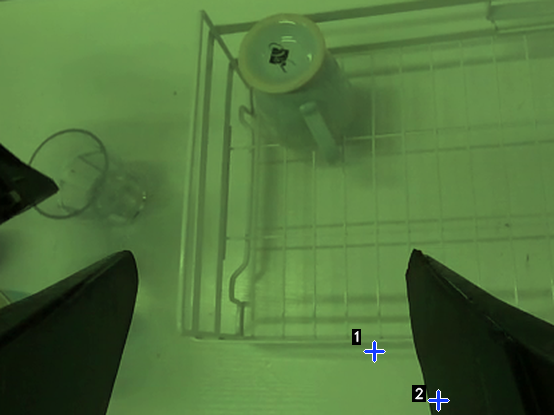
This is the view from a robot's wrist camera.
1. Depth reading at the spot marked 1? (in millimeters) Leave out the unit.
456
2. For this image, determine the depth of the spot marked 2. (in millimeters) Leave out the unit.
118
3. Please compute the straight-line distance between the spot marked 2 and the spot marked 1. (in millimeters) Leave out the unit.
351
